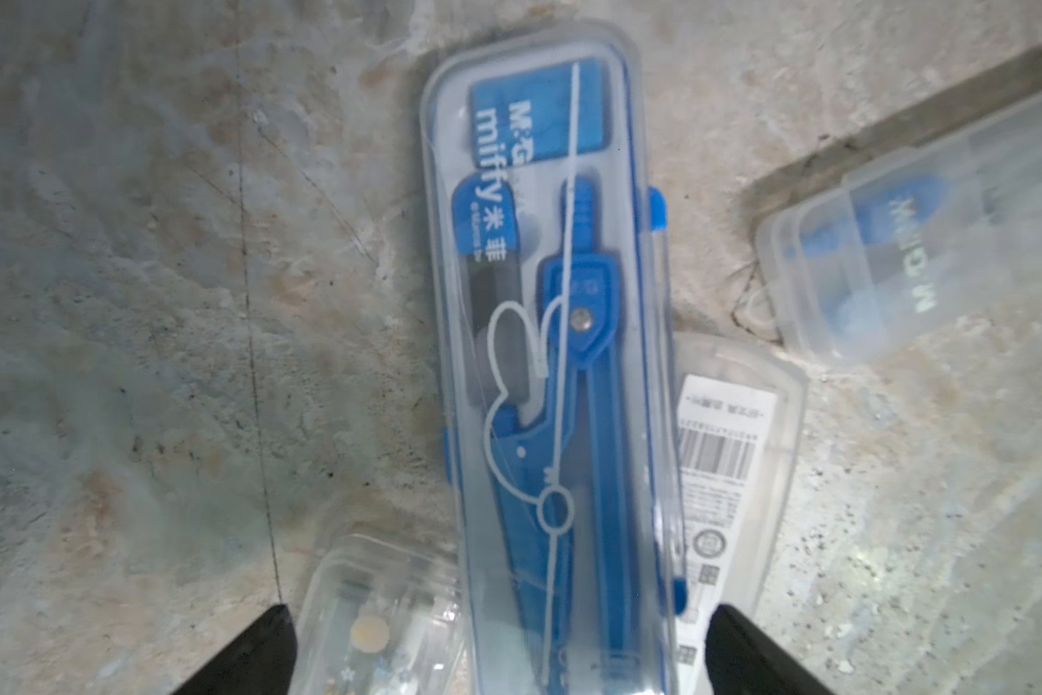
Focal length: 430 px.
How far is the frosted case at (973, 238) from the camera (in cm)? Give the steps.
Real span ≈ 4.3 cm
Edges: (931, 142), (999, 298)
Apparent span = √((999 - 931)² + (298 - 142)²) = 170 px
Depth = focal length · real span / apparent span = 430 · 4.3 / 170 = 10.9 cm
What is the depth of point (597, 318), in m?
0.09
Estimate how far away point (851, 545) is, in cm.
13.4
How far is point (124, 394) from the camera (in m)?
0.12
